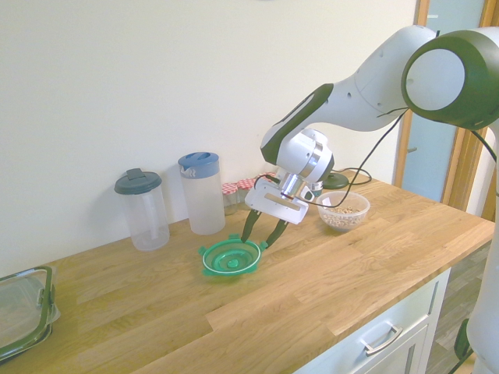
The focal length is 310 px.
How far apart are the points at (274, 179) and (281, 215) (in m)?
0.110
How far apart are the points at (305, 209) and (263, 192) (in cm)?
16.0
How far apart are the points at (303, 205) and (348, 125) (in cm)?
35.3
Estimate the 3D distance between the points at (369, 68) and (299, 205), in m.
0.459
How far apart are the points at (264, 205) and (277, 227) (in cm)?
10.8
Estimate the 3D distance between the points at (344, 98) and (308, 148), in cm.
18.4
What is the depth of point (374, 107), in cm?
51.1
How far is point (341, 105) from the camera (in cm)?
55.0
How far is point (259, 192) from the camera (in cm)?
79.3
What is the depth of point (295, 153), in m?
0.706
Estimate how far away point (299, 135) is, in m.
0.724
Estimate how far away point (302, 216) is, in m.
0.896
